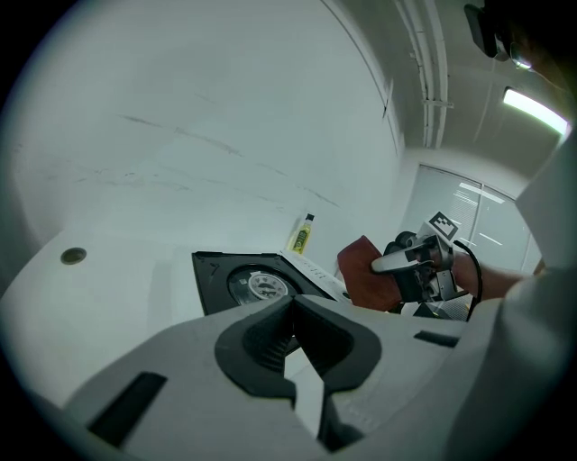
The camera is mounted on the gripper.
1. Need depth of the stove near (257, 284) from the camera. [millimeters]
I'd say 214 millimeters.
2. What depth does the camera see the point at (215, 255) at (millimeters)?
It's 249 millimeters away.
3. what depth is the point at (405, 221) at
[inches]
Somewhere near 72.5 inches.
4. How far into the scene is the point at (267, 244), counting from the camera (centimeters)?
Around 58.6 centimeters.
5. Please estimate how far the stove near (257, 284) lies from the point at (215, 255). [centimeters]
The distance is about 10.7 centimeters.
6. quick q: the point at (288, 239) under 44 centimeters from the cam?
No.
